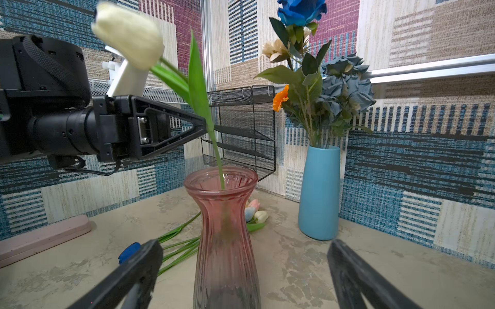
Query: If the camera faces along -z, as in OpenGL, which would have the larger z coordinate, the blue vase at 320,190 or the pink vase at 225,282?
[a] the pink vase
[b] the blue vase
Result: a
Query: When rendering a z-buffer whose values increase with distance from the camera, which has the larger value, the blue vase at 320,190 or the pink vase at 225,282?
[a] the blue vase
[b] the pink vase
Result: a
Query: If a waterline drawn on the image rose steadily from its bottom edge, which of the blue vase at 320,190 or the pink vase at 225,282 would it reach last?
[a] the blue vase
[b] the pink vase
Result: a
Query: If the blue vase at 320,190 tows the pink vase at 225,282 behind it, which way is the pair heading in the image, left or right?
[a] left
[b] right
Result: b
Query: If the next step is backing off from the blue vase at 320,190, which way, left or right in the camera image, should the gripper head?
[a] right
[b] left
Result: b
